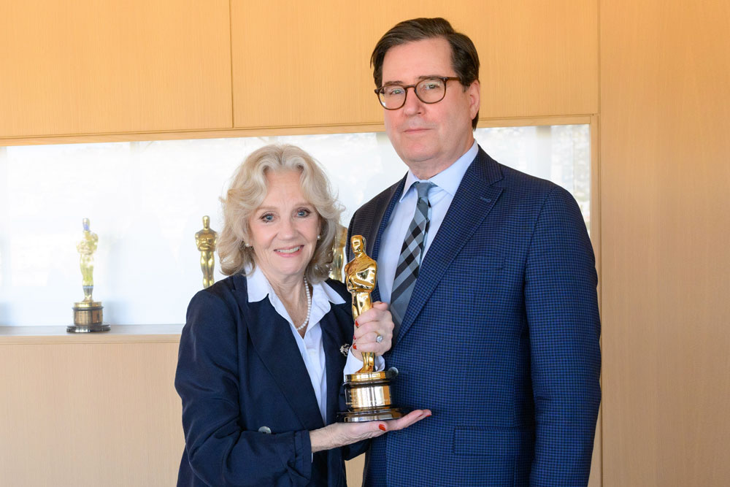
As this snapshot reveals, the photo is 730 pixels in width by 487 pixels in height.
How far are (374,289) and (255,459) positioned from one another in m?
0.45

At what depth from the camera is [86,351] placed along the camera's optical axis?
3.20 meters

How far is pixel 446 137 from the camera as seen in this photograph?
65.0 inches

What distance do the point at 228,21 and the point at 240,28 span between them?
6 centimetres

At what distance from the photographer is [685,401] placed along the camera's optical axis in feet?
9.36

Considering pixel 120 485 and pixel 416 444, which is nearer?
pixel 416 444

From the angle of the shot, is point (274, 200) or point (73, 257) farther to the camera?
point (73, 257)

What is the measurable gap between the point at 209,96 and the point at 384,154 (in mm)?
818

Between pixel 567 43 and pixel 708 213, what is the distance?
2.82 feet

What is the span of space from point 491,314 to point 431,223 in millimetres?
279

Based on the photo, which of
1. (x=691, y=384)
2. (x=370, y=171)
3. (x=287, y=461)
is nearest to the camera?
(x=287, y=461)

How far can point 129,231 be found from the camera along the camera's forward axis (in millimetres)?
3561

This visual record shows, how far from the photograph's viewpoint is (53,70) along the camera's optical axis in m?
3.23

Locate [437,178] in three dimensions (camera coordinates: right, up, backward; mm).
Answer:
(168, 150, -1691)

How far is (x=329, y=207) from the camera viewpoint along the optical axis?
173 centimetres

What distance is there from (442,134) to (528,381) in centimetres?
57

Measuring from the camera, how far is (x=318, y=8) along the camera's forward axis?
10.0ft

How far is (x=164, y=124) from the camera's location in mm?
3160

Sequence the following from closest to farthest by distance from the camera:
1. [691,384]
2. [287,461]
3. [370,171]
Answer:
[287,461]
[691,384]
[370,171]

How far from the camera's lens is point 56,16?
10.6 ft

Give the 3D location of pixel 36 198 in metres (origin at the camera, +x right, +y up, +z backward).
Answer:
(-1.62, 0.22, -3.62)

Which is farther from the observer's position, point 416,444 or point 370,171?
point 370,171

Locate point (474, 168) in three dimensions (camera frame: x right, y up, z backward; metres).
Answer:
(0.25, 0.17, -1.66)
